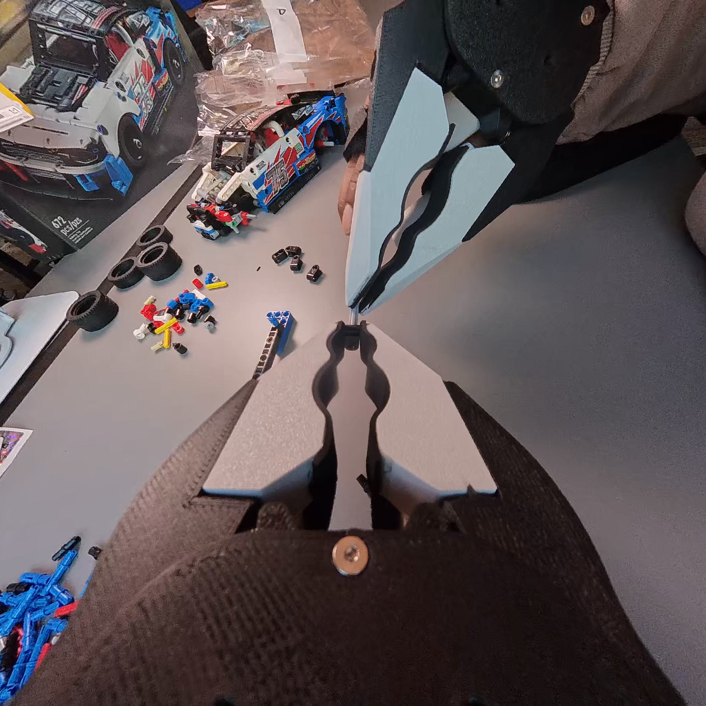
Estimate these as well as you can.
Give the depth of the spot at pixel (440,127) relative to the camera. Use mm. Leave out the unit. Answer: 128
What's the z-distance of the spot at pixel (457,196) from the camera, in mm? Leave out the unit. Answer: 142
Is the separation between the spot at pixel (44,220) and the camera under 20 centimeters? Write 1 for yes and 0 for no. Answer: 0
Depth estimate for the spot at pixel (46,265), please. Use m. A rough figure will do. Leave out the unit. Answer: 1.98
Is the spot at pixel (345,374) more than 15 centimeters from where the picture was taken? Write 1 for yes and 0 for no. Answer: 1
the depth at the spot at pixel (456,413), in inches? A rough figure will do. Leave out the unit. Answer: 3
